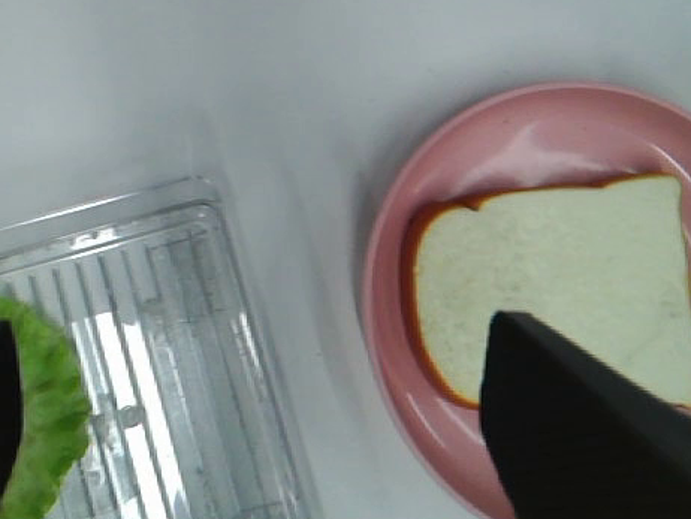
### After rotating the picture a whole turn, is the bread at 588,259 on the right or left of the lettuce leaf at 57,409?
right

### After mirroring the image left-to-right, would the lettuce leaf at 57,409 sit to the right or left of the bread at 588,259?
right

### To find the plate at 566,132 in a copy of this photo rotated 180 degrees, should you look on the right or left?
left

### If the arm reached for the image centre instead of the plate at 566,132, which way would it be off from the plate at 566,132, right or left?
left

